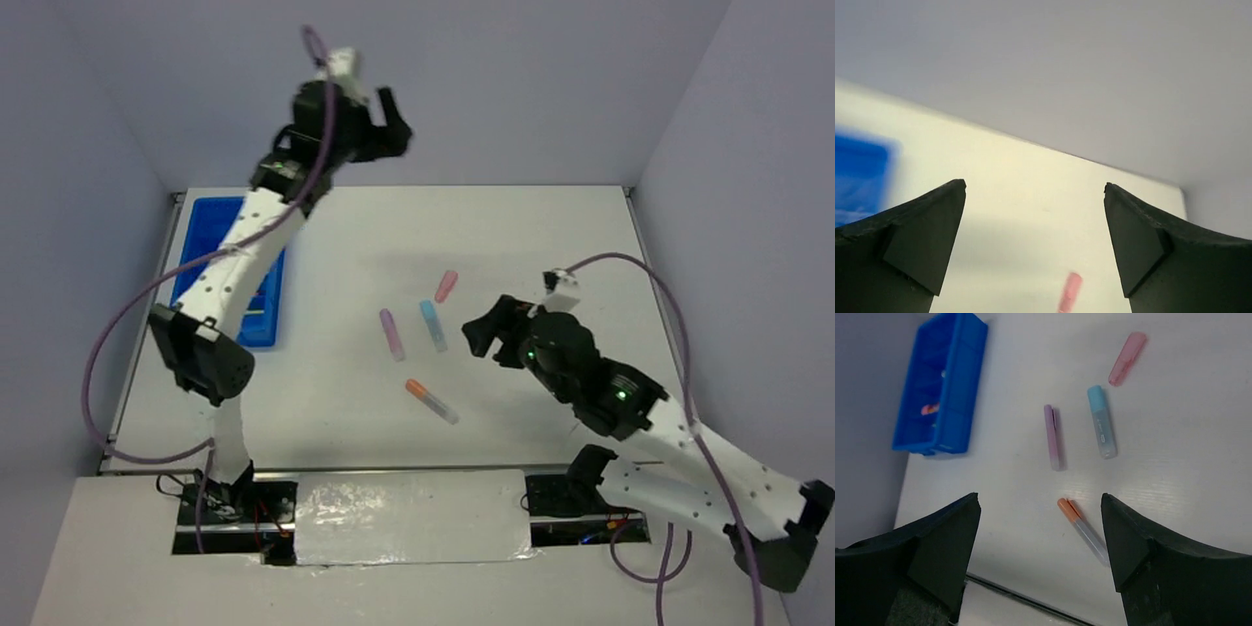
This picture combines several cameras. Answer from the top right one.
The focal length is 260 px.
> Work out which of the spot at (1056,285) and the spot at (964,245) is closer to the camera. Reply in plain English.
Measured from the camera, the closer of the spot at (1056,285) and the spot at (964,245) is the spot at (964,245).
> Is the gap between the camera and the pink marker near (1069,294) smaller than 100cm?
yes
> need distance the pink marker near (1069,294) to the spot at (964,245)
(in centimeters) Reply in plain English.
Going straight from the pink marker near (1069,294) to the spot at (964,245) covers 23.7cm.
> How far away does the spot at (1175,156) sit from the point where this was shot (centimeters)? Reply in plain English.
The distance between the lens and the spot at (1175,156) is 57.4cm.
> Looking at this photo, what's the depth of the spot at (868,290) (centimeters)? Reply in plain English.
From where the picture was taken, the spot at (868,290) is about 7.1cm away.
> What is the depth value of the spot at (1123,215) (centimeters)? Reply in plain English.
The image puts the spot at (1123,215) at a depth of 11.3cm.
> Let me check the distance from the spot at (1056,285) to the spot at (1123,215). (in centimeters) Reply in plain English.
Between the spot at (1056,285) and the spot at (1123,215), the distance is 45.3cm.
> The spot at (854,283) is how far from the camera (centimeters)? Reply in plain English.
In this image, the depth of the spot at (854,283) is roughly 6.5cm.
